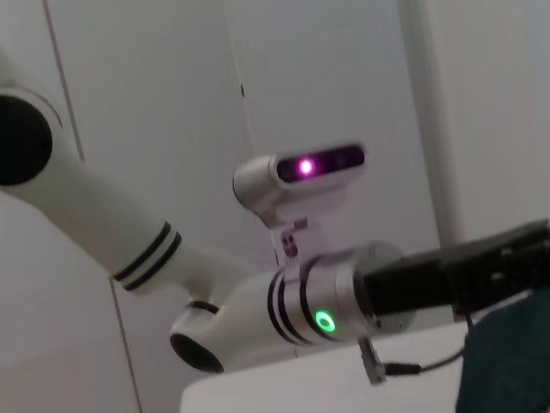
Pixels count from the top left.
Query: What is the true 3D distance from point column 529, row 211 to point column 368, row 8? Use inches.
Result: about 16.8 inches
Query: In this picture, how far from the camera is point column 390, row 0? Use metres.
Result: about 1.103 metres
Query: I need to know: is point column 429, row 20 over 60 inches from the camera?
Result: no
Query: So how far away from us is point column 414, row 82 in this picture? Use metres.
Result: about 1.122 metres
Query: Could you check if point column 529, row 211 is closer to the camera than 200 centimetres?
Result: yes
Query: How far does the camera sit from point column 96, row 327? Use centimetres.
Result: about 131.1 centimetres
